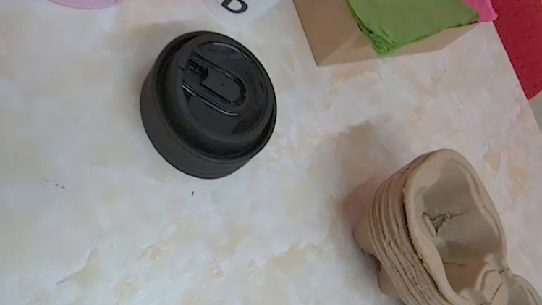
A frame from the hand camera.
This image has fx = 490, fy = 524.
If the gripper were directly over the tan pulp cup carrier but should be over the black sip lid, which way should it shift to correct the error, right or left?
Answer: left
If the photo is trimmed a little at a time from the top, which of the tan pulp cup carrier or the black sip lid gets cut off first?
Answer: the black sip lid
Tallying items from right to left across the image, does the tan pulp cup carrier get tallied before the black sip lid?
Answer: yes
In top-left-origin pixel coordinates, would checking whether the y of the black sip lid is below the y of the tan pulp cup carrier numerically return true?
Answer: yes
